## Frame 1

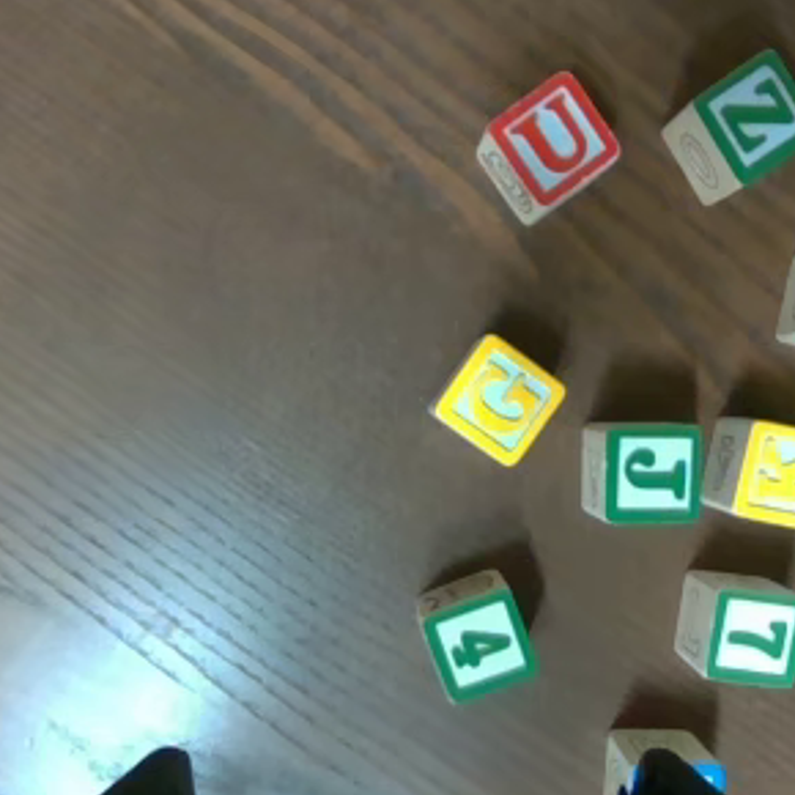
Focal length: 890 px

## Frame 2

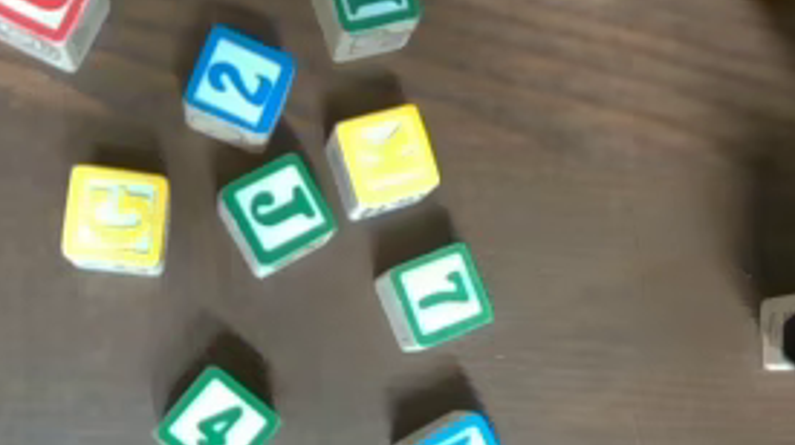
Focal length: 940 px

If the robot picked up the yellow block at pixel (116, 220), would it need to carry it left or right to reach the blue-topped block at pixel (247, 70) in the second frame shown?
right
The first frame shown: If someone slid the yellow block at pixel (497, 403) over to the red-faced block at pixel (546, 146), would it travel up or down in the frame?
up
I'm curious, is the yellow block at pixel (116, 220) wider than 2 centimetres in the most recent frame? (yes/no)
Yes
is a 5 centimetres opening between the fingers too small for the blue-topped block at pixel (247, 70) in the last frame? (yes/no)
No
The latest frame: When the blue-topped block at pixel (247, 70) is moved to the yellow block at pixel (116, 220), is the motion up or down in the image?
down
